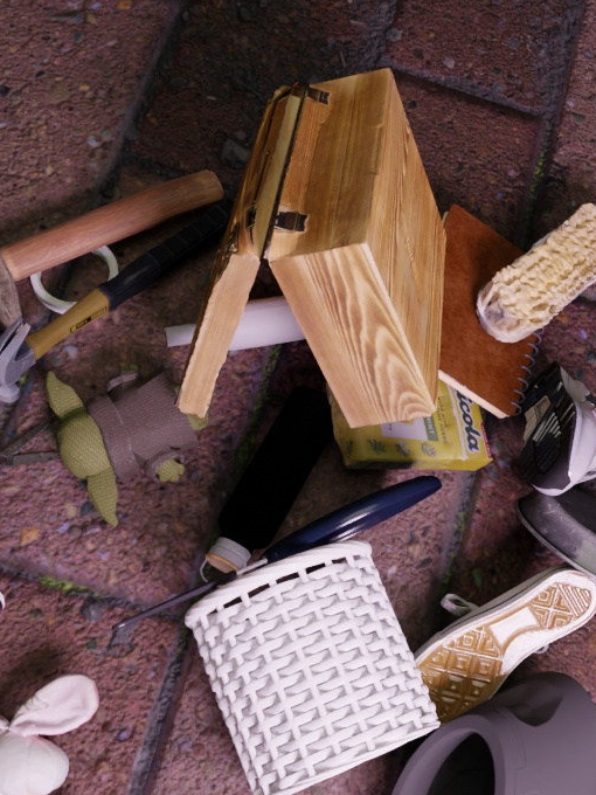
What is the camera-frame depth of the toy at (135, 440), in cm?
111.6
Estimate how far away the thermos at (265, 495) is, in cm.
113.0
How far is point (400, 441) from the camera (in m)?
1.149
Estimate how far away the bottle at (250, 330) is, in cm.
120.1
